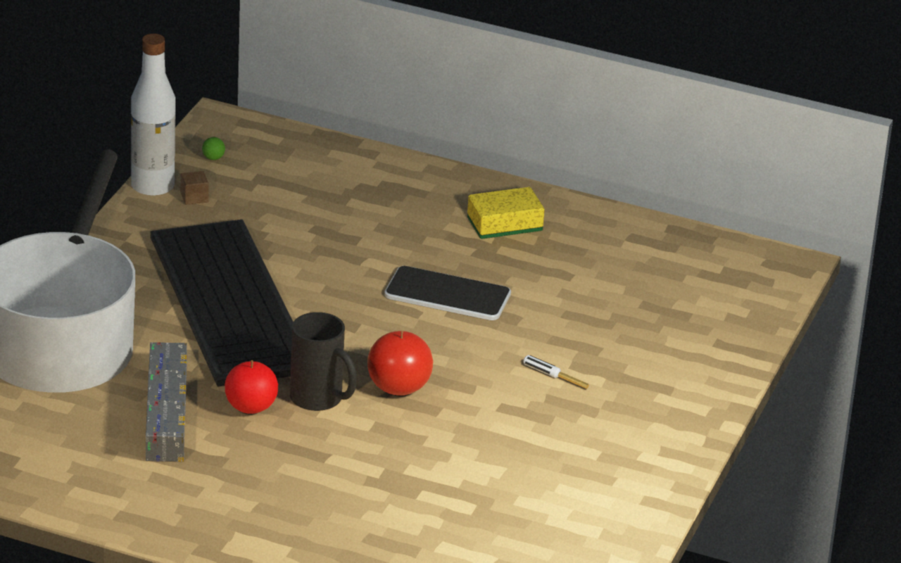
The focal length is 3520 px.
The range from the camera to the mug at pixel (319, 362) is 4.43 meters.
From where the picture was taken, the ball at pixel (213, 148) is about 4.94 meters away.
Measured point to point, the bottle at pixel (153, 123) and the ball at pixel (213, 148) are 0.15 meters apart.
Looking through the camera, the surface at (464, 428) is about 4.45 meters away.
